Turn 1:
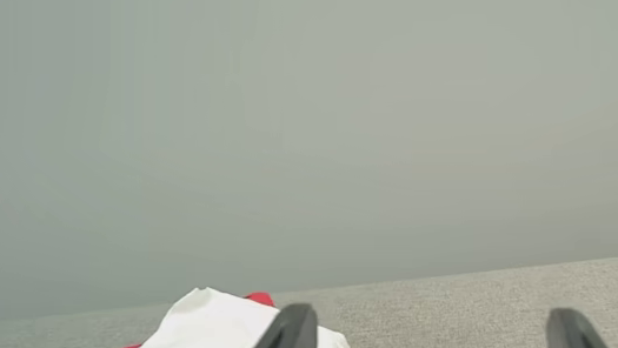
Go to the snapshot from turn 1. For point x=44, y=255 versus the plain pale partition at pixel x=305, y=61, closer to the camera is the plain pale partition at pixel x=305, y=61.
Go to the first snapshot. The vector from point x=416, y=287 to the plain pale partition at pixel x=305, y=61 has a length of 27.0 cm.
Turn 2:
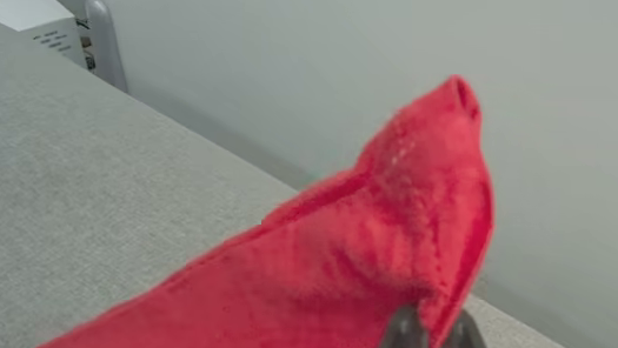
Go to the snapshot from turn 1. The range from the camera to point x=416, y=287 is 40.6 cm.
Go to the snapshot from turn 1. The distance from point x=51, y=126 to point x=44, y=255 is 16.7 cm.
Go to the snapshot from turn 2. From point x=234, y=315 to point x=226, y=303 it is 0.4 cm.
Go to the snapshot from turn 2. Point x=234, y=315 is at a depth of 14.3 cm.
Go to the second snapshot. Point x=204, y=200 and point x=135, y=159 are 6.9 cm apart.
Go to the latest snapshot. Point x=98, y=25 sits 91.1 cm from the camera.
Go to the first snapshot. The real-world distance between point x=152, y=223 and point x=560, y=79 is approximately 46.3 cm.
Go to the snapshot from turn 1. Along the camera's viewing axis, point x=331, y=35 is 57.1 cm out.
